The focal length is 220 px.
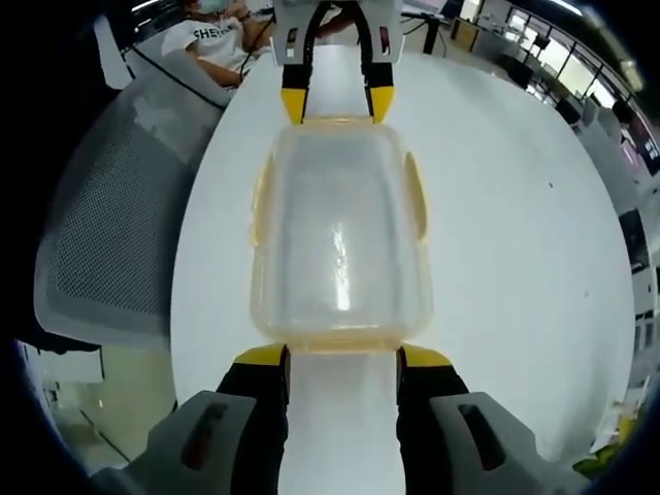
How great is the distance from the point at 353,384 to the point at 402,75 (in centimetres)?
51.9

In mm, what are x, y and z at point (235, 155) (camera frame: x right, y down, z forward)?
(-137, -128, 250)

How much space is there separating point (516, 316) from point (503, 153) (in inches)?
10.27

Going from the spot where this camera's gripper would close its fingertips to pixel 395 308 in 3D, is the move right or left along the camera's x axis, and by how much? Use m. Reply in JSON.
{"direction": "right", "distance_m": 0.034}

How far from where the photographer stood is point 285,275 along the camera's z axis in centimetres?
17.4

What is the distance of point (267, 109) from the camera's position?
0.284 m

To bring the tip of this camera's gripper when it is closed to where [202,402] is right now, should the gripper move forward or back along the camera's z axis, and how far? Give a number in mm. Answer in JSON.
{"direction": "back", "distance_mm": 80}

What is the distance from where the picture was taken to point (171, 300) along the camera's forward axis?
0.615 feet

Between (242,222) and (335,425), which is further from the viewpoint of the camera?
(242,222)

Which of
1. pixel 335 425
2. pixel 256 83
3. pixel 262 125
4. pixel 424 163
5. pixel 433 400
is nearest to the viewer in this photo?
pixel 433 400

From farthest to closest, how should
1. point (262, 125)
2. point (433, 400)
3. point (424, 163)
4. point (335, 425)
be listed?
point (262, 125) → point (424, 163) → point (335, 425) → point (433, 400)

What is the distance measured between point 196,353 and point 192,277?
80mm

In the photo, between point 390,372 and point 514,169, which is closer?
point 390,372

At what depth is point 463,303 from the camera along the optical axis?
0.184 m

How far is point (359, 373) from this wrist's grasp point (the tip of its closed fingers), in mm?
64

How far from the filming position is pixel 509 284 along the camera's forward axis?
189mm

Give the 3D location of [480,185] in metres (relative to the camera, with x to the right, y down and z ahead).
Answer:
(0.185, -0.085, 0.232)

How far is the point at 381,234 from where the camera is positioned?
186mm

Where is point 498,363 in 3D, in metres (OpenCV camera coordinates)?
(0.169, 0.119, 0.161)

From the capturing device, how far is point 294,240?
0.185 metres

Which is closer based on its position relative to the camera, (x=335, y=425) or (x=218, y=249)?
(x=335, y=425)

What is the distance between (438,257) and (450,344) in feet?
0.285

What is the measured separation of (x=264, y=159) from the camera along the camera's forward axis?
0.244m

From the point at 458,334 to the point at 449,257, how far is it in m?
0.078

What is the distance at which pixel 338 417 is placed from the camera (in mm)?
152

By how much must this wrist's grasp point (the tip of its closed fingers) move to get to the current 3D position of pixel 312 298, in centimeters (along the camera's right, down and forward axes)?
(-3.1, -1.8, 3.9)

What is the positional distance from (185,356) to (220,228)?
0.479ft
